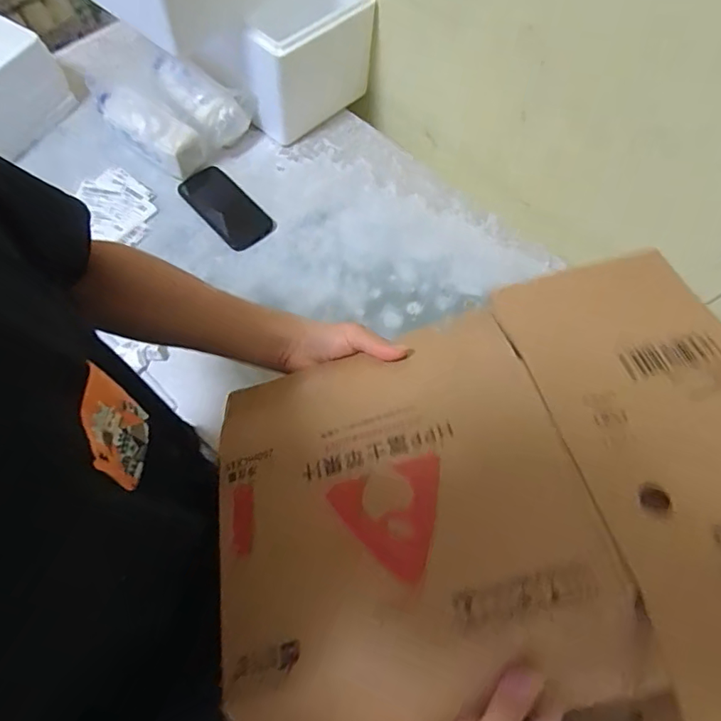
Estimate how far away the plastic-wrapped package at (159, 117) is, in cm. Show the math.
Endpoints: (92, 76), (200, 168)
True size: about 24.5 cm
Apparent size = sqrt((200 - 92)^2 + (168 - 76)^2) = 142 px
Focal length: about 520 px
Distance = focal length * true size / apparent size = 520 * 24.5 / 142 = 89.7 cm
